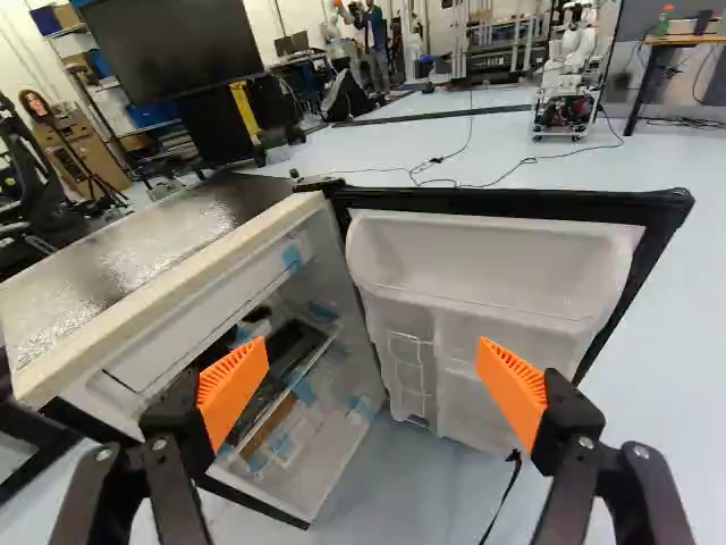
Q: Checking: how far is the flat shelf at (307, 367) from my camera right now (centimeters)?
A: From the lens, the flat shelf at (307, 367) is about 66.8 centimeters away.
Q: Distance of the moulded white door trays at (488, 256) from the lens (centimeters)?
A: Measured from the camera, the moulded white door trays at (488, 256) are 41.9 centimeters away.
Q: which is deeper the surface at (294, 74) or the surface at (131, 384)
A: In this photo, of the surface at (294, 74) and the surface at (131, 384), the more distant one is the surface at (294, 74).
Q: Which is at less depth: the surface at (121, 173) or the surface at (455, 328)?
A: For the surface at (121, 173) versus the surface at (455, 328), closer to the camera is the surface at (455, 328).
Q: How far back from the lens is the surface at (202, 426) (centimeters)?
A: Looking through the camera, the surface at (202, 426) is about 11.4 centimeters away.
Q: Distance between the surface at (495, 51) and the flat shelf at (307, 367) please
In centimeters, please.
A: Measured in 3D, the distance from the surface at (495, 51) to the flat shelf at (307, 367) is 621.2 centimeters.
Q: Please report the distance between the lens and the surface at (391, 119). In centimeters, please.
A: Seen from the camera, the surface at (391, 119) lies at a depth of 439.4 centimeters.
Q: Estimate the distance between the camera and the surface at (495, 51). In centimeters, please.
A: The camera sees the surface at (495, 51) at a depth of 462.9 centimeters.
